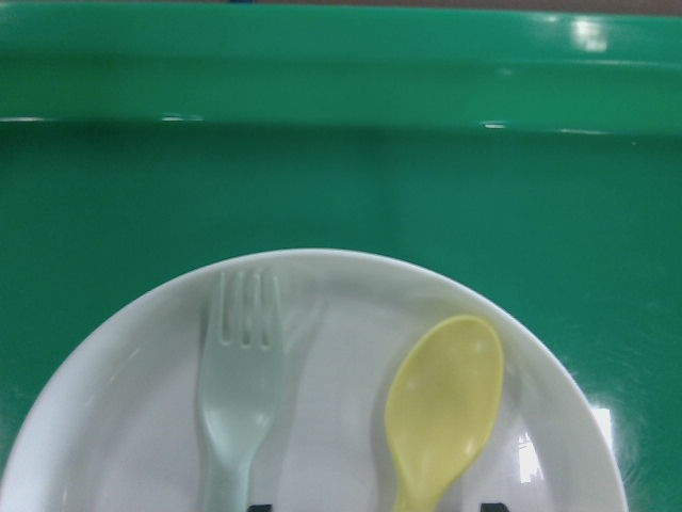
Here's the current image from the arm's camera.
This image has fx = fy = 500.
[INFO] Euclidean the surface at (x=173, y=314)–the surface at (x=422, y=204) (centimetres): 8.5
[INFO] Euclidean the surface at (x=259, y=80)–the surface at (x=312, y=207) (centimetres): 4.2
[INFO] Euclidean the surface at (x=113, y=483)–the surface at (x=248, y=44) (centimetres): 13.5
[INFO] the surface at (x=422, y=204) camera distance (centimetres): 16.0
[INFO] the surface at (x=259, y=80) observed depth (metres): 0.136
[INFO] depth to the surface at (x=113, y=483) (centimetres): 15.2
